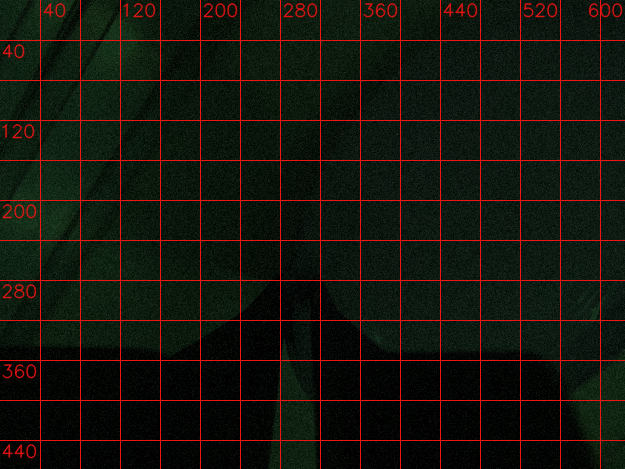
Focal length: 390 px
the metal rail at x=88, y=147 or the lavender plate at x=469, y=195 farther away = the lavender plate
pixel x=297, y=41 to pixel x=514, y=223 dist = 125 millimeters
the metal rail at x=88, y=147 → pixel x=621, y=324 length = 277 millimeters
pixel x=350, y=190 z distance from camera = 144 millimeters
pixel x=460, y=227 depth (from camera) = 167 millimeters
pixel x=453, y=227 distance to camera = 166 millimeters
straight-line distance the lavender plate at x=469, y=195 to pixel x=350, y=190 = 55 millimeters
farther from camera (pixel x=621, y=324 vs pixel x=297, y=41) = pixel x=621, y=324
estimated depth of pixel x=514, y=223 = 175 millimeters
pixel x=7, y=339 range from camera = 135 millimeters
